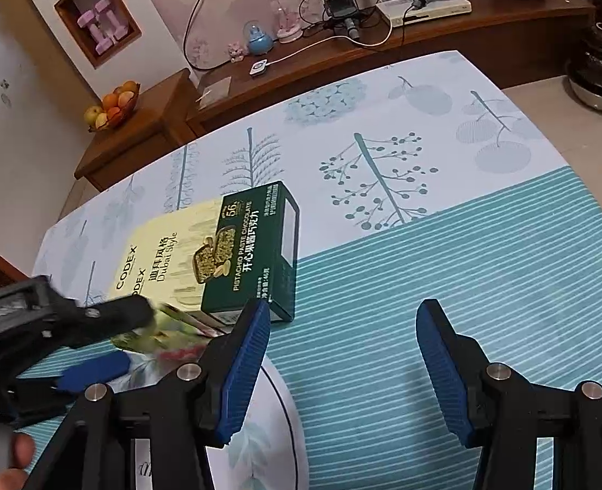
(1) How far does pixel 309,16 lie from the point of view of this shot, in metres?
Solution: About 1.210 metres.
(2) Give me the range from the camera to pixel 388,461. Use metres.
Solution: About 0.143 metres.
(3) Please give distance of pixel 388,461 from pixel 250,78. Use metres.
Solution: About 1.264 metres.
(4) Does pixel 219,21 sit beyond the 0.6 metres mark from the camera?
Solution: Yes.
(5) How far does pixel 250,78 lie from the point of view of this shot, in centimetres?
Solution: About 114.1 centimetres.
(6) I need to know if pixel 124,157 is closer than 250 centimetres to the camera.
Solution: Yes.
